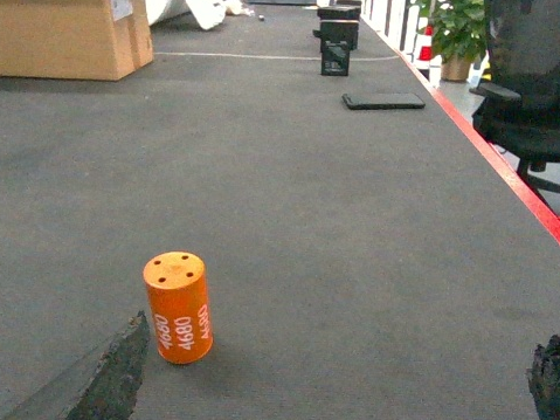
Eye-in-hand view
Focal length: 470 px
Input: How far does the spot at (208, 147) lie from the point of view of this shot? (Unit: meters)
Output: Approx. 0.791 m
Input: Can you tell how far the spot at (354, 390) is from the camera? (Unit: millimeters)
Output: Approx. 350 mm
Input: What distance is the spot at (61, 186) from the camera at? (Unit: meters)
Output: Approx. 0.657 m
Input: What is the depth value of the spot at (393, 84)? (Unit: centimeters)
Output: Approx. 115.7 cm
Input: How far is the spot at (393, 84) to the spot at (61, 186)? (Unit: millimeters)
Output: Approx. 813 mm
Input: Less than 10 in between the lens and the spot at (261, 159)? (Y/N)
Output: N
